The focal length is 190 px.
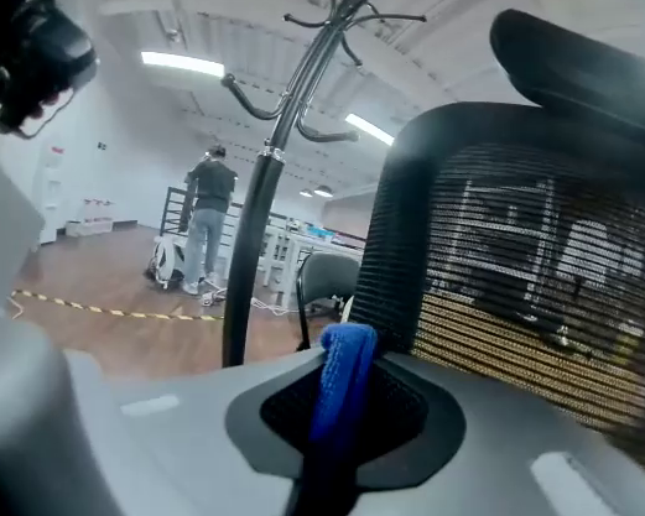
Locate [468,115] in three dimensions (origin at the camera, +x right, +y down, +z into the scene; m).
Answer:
(0.124, -0.128, 0.111)

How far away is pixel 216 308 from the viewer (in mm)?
1591

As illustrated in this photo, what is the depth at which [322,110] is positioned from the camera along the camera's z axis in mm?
2897

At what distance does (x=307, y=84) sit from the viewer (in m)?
0.298

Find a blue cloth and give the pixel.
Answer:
(348,371)

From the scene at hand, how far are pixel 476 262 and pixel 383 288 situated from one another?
0.068m

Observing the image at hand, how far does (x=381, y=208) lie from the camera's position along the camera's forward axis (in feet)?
0.464

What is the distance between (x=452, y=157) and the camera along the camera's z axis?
0.126 meters

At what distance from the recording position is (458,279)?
10.7 centimetres

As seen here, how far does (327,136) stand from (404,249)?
11.73 inches

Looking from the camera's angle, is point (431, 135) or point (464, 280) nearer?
point (464, 280)

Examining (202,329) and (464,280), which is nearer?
(464,280)

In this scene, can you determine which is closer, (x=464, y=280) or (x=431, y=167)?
(x=464, y=280)

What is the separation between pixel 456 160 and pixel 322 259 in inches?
25.87

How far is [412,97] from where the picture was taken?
155.1 cm

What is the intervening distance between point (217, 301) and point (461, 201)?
2011mm

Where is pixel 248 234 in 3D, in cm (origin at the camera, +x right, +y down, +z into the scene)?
(-13.6, -4.2, 33.6)

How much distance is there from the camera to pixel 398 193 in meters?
0.136
